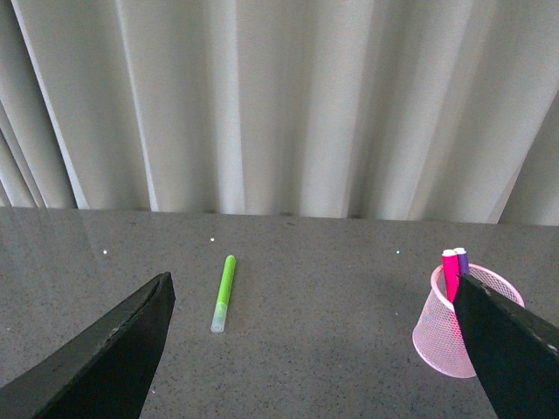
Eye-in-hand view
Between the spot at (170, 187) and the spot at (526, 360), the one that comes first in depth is the spot at (526, 360).
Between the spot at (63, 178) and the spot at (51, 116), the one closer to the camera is the spot at (51, 116).
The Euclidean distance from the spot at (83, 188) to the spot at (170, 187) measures 15.5 cm.
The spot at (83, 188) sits 61.9 cm from the camera.
